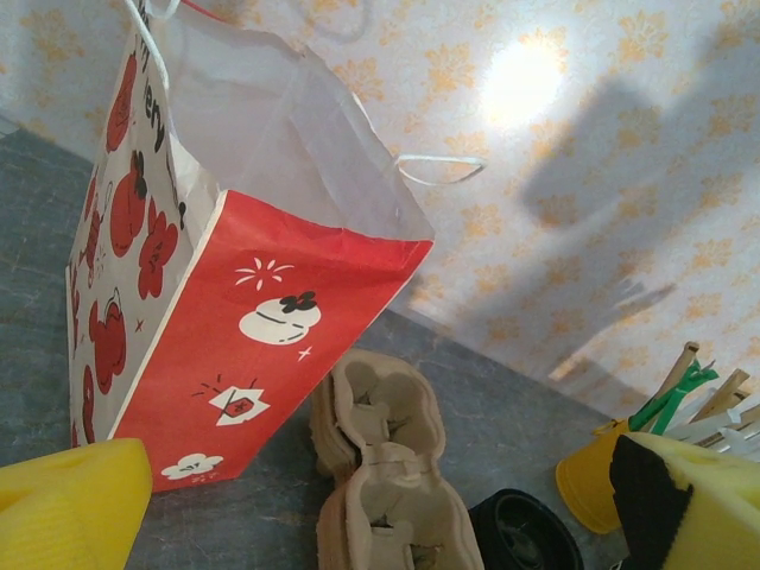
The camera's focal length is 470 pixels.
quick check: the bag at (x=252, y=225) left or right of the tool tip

Left

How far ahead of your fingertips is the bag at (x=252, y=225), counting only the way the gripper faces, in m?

0.093 meters

